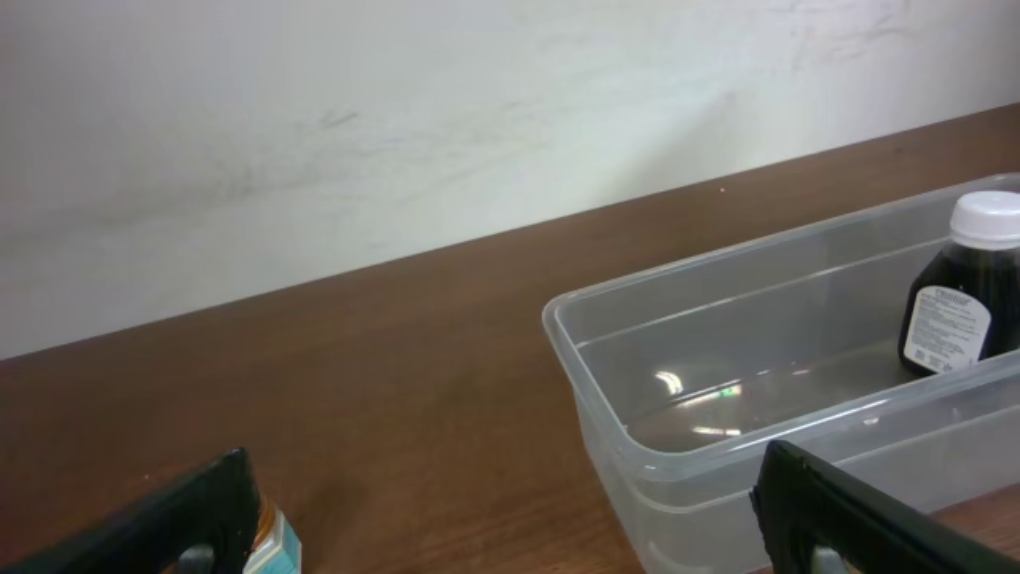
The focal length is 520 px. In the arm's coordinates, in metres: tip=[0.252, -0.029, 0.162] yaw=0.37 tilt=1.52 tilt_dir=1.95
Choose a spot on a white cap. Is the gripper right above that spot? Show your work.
White cap: pixel (985, 212)
Spot straight below the gripper: below the picture
Error right in the picture ≈ 0.233 m
Error up in the picture ≈ 0.177 m
Picture right, in the arm's axes = (cos(yaw), sin(yaw)) = (cos(0.37), sin(0.37)) = (0.932, 0.362)
Picture up, in the arm's axes = (-sin(yaw), cos(yaw)) = (-0.362, 0.932)
Move = error right × picture right + error up × picture up = 0.233 × (0.932, 0.362) + 0.177 × (-0.362, 0.932) = (0.153, 0.249) m
Goal = tip + move = (0.252, -0.029) + (0.153, 0.249) = (0.405, 0.220) m
Distance to move = √(0.153² + 0.249²) = 0.292 m
Lined up (within 0.02 m)? 0.292 ≥ 0.02, so no
